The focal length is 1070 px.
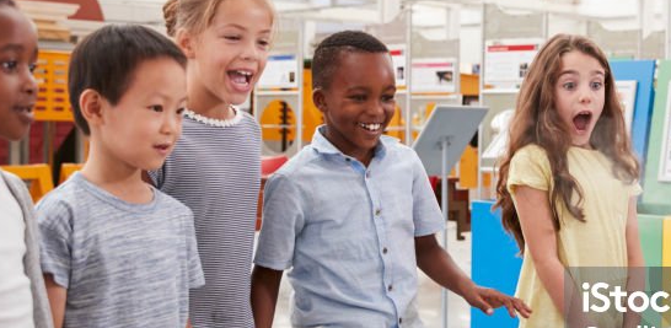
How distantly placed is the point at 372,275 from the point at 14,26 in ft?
2.64

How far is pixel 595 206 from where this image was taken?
2335 millimetres

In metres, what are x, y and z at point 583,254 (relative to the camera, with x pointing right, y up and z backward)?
(0.54, -0.20, -2.31)

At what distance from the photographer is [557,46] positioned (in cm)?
244

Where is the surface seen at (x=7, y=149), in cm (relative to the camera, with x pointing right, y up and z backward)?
(-210, 9, -713)

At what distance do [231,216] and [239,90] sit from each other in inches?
9.0

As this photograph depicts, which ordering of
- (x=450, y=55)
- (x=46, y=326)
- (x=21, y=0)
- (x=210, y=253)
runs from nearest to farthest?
1. (x=46, y=326)
2. (x=210, y=253)
3. (x=21, y=0)
4. (x=450, y=55)

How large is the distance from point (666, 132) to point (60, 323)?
10.4 ft

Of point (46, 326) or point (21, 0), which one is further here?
point (21, 0)

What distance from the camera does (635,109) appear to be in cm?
441

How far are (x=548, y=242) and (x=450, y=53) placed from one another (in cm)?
878

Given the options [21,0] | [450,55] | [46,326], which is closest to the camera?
[46,326]

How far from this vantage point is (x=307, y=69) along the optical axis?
12.0 m

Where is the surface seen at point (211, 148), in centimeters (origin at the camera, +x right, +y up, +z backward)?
(-22, 3, -194)

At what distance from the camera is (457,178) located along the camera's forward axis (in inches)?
438

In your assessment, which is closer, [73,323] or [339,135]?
[73,323]

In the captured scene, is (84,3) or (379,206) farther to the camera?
(84,3)

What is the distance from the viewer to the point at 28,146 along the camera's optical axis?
7.37 metres

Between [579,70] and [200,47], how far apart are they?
0.89 m

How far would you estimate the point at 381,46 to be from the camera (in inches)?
80.7

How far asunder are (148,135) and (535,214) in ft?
3.22

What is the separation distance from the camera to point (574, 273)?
229 centimetres

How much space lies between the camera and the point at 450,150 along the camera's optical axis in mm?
6391
